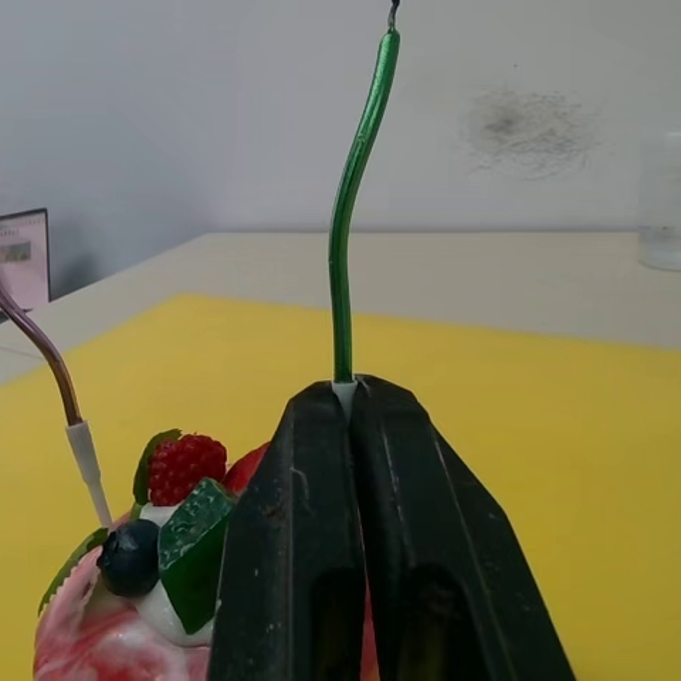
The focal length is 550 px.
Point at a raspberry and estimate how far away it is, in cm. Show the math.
Pixel: (189, 460)
Opposite edges: (149, 470), (224, 470)
Apparent span = 224 - 149 = 75 px
Actual span ≈ 1.7 cm
Depth = focal length * actual span / apparent span = 550 * 1.7 / 75 = 12.5 cm
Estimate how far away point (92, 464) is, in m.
0.139
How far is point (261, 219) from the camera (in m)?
0.790
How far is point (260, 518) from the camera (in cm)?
6.5
